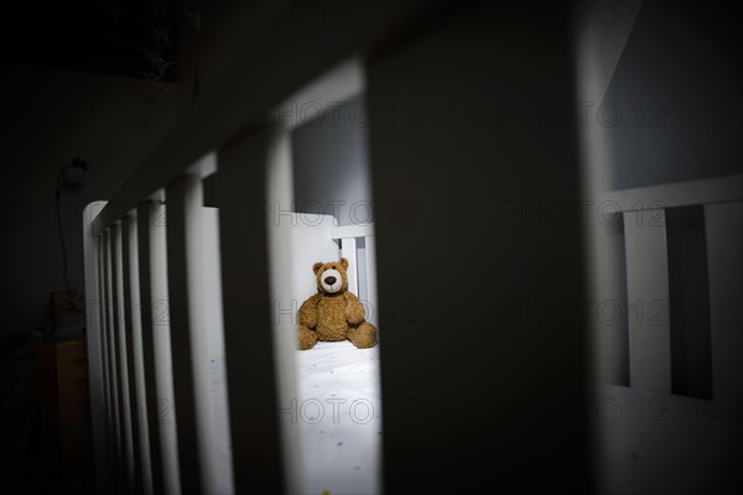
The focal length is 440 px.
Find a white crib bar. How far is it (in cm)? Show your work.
Location: (186, 322)
Opposite edges: (181, 178), (188, 490)
Span in pixels = √((188 - 181)² + (490 - 178)²) = 312 px
True span ≈ 48.1 cm
Distance = focal length · true span / span in pixels = 440 · 48.1 / 312 = 67.8 cm
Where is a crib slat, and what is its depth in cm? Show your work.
Location: (129, 342)
Opposite edges: (126, 215), (136, 490)
Span in pixels = √((136 - 126)² + (490 - 215)²) = 275 px
True span ≈ 59.2 cm
Distance = focal length · true span / span in pixels = 440 · 59.2 / 275 = 94.7 cm
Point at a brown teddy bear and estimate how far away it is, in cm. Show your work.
Location: (333, 311)
Opposite edges: (321, 261), (339, 339)
Span in pixels = √((339 - 321)² + (339 - 261)²) = 80 px
True span ≈ 26.8 cm
Distance = focal length · true span / span in pixels = 440 · 26.8 / 80 = 147.4 cm
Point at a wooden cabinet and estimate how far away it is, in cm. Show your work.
Location: (65, 406)
Opposite edges: (62, 340), (67, 472)
Span in pixels = √((67 - 62)² + (472 - 340)²) = 132 px
True span ≈ 42.2 cm
Distance = focal length · true span / span in pixels = 440 · 42.2 / 132 = 140.7 cm
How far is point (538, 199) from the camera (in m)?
0.36
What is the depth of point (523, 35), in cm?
36.6
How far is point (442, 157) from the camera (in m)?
0.38
